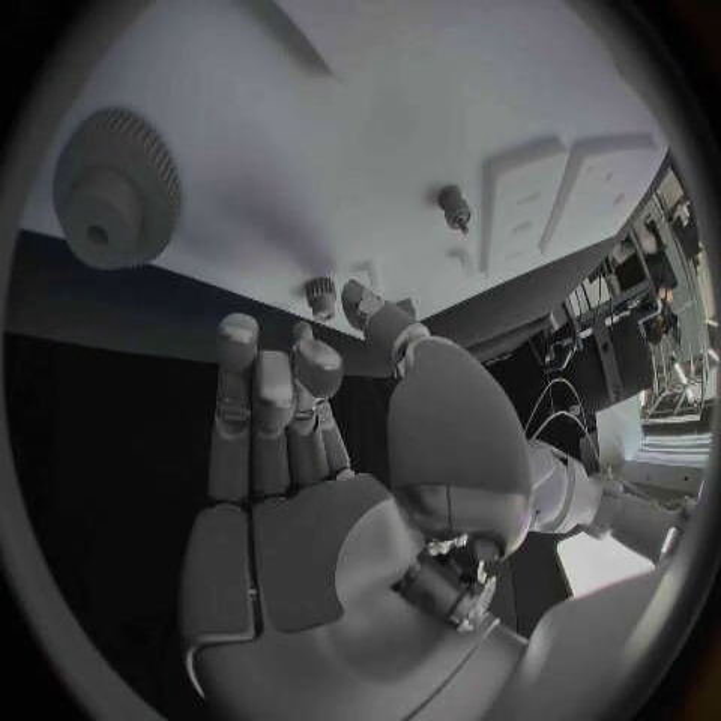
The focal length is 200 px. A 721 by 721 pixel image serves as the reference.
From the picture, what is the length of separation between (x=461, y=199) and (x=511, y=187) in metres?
0.03

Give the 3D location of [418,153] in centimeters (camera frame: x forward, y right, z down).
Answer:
(6.8, 2.8, -7.1)

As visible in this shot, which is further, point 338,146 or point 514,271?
point 514,271

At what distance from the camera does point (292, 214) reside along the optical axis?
0.276ft

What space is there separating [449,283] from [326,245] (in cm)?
13.4

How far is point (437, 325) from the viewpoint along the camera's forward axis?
311 mm

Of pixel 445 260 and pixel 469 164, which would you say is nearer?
pixel 469 164

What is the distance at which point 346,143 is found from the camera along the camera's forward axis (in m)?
0.06

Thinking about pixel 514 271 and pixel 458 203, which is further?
pixel 514 271

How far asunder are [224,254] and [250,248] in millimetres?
15

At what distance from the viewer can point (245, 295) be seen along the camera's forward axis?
129 mm

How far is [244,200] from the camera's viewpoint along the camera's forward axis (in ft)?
0.23

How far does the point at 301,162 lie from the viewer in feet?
0.21

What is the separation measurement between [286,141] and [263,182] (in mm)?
18

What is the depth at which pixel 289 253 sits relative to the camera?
10.7 centimetres

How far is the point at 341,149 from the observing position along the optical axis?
0.205ft

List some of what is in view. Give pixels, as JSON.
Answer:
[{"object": "toothed gear", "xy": [119, 188]}]

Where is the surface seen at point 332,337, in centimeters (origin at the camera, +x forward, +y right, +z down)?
(25.8, -2.8, -2.2)
